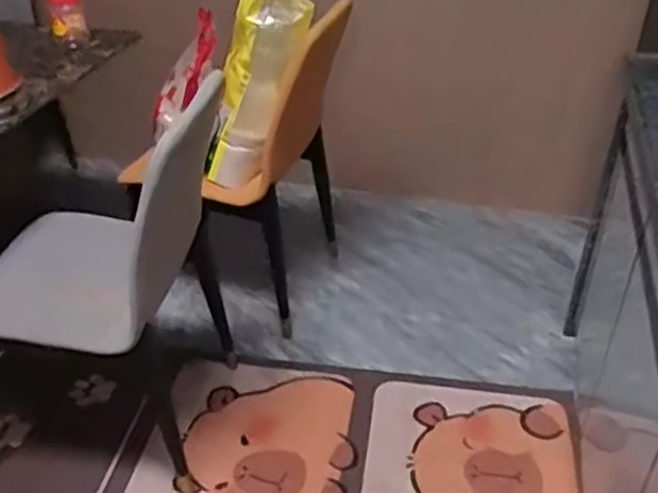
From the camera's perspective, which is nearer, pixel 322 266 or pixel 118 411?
pixel 118 411

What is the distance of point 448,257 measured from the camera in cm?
227.3

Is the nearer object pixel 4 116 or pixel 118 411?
pixel 4 116

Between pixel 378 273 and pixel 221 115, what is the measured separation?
78.5 cm

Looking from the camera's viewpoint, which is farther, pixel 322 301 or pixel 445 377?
pixel 322 301

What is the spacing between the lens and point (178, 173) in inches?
50.12

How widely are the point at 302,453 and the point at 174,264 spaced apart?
56.6cm

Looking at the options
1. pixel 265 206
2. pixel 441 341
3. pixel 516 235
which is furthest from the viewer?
pixel 516 235

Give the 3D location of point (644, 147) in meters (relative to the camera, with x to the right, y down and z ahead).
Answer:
(0.546, -0.172, 1.281)

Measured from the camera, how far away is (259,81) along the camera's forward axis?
1.685 meters

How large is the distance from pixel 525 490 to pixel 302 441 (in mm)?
517

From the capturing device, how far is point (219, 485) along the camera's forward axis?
1644mm

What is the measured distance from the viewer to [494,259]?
2.217m

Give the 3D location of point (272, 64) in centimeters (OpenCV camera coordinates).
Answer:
(-12.9, -41.5, 165.8)

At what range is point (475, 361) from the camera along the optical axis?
1975 millimetres

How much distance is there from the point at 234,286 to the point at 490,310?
0.838 m

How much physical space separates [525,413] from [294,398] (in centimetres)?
57.5

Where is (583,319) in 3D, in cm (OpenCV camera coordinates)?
(65.1, 18.7, 188.3)

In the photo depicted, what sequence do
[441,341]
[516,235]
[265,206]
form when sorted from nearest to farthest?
[265,206], [441,341], [516,235]

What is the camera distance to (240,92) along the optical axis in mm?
1722

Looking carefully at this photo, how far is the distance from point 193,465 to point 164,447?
0.094m

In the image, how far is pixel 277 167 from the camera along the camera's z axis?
5.832ft

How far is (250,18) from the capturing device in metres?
1.596
